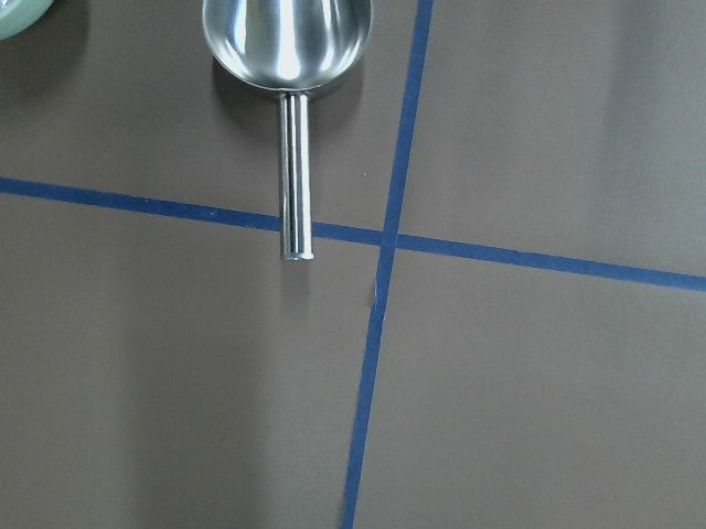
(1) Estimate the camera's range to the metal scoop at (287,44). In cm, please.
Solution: 31.6
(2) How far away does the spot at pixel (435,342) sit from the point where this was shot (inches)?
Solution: 13.7
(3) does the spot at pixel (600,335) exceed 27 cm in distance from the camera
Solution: Yes.
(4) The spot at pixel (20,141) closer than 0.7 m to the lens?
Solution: Yes.
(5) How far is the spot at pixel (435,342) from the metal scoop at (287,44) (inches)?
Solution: 8.5
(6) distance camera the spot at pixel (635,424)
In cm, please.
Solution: 36.0
